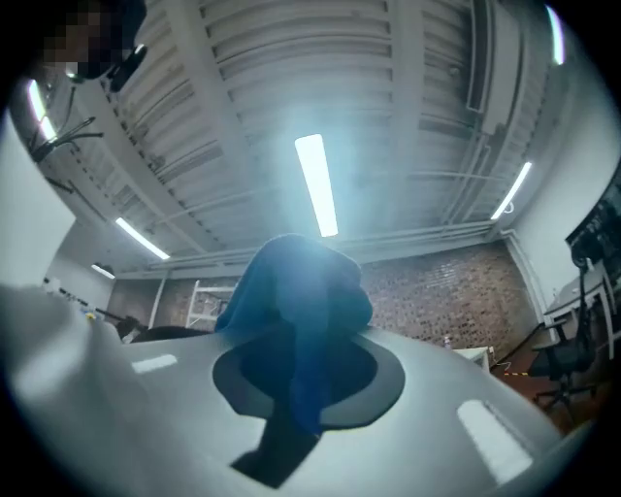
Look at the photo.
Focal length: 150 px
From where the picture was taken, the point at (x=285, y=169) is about 64.4 in away.
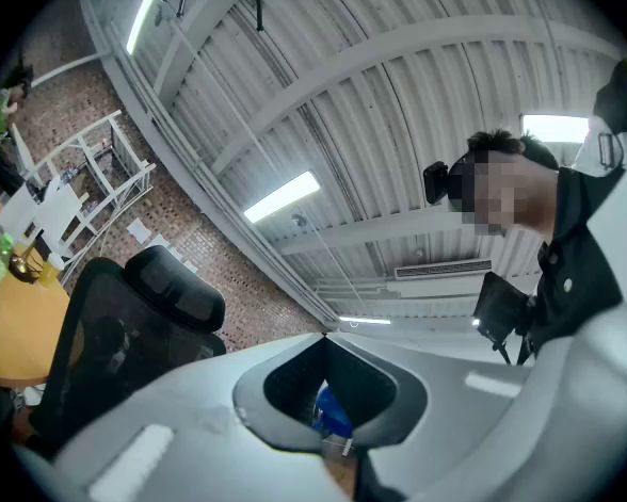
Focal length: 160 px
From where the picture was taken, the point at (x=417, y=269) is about 82.0 in away.
